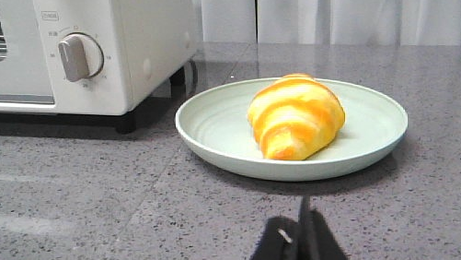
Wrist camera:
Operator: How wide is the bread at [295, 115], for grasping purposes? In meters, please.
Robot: 0.076m
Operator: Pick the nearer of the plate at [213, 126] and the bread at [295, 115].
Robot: the bread
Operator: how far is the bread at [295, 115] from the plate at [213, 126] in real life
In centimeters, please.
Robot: 9.5cm
